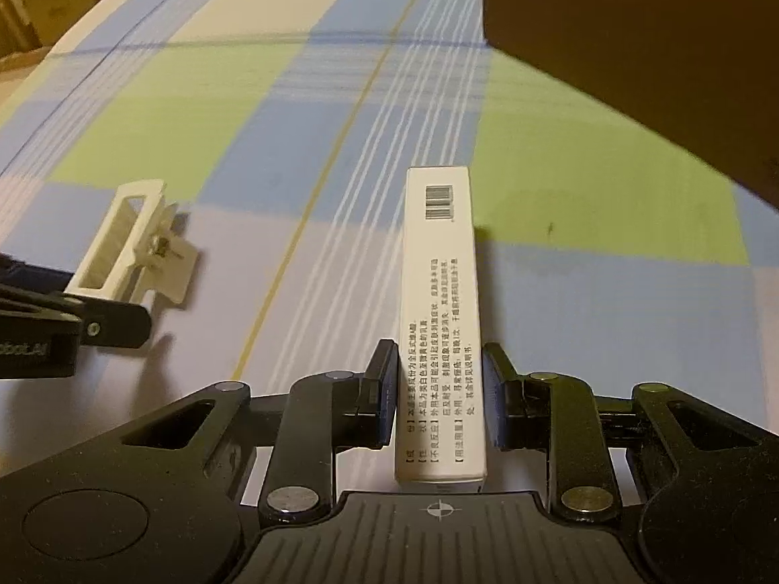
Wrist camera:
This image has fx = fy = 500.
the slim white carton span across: 2.3 centimetres
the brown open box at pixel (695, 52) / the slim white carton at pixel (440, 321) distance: 19.2 centimetres
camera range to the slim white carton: 14.4 centimetres
